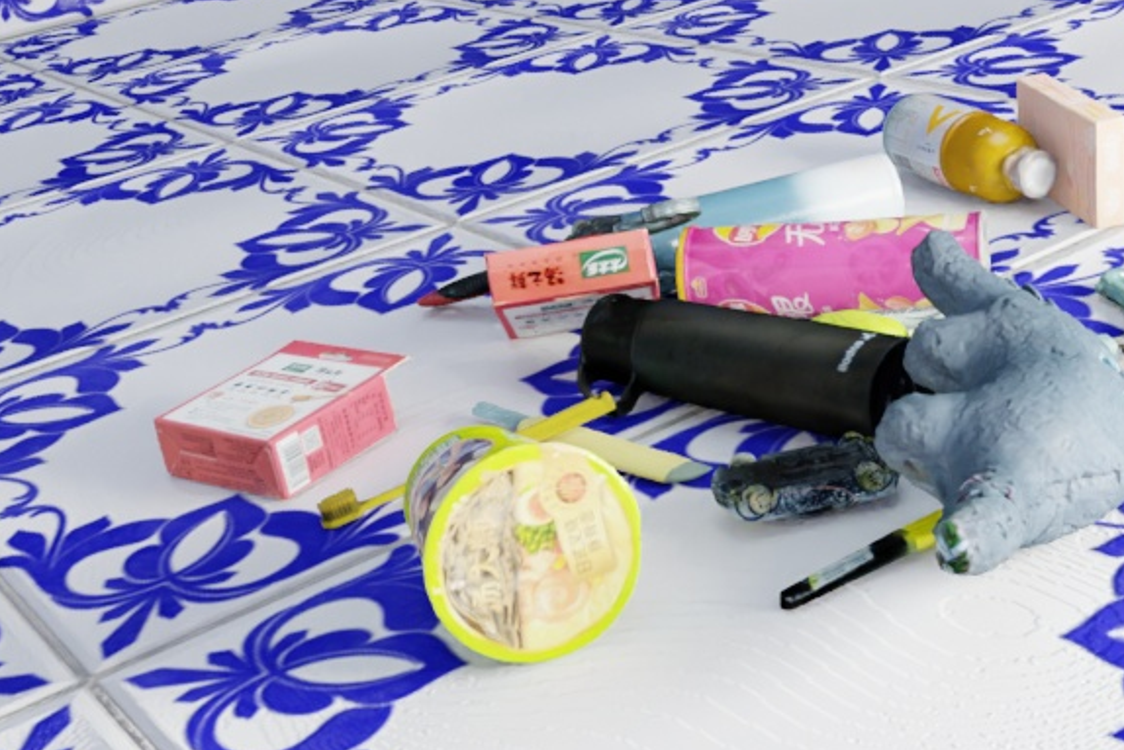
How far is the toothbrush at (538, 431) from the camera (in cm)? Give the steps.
Opposite edges: (320, 517), (616, 399)
Physical span across the view ≈ 19.2 cm
Span in pixels = sqrt((616 - 320)^2 + (517 - 399)^2) = 319 px
Focal length ≈ 1800 px
Depth = focal length * physical span / span in pixels = 1800 * 19.2 / 319 = 108.3 cm
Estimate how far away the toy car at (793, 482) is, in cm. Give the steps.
Opposite edges: (715, 500), (885, 463)
Physical span across the view ≈ 9.6 cm
Span in pixels = sqrt((885 - 715)^2 + (500 - 463)^2) = 174 px
Depth = focal length * physical span / span in pixels = 1800 * 9.6 / 174 = 99.3 cm
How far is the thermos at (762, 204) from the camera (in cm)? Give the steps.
Opposite edges: (653, 253), (897, 170)
Physical span across the view ≈ 19.5 cm
Span in pixels = sqrt((897 - 653)^2 + (253 - 170)^2) = 258 px
Depth = focal length * physical span / span in pixels = 1800 * 19.5 / 258 = 136.0 cm
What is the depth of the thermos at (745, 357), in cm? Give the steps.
Opposite edges: (579, 346), (915, 389)
Physical span across the view ≈ 20.9 cm
Span in pixels = sqrt((915 - 579)^2 + (389 - 346)^2) = 339 px
Depth = focal length * physical span / span in pixels = 1800 * 20.9 / 339 = 111.0 cm
